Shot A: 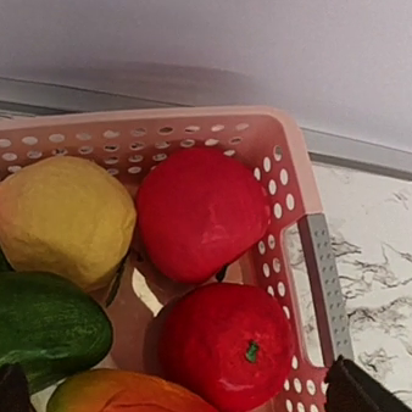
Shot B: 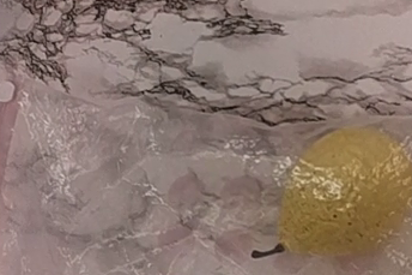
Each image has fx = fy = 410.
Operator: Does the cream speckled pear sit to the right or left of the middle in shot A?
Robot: left
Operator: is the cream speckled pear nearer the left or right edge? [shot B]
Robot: right
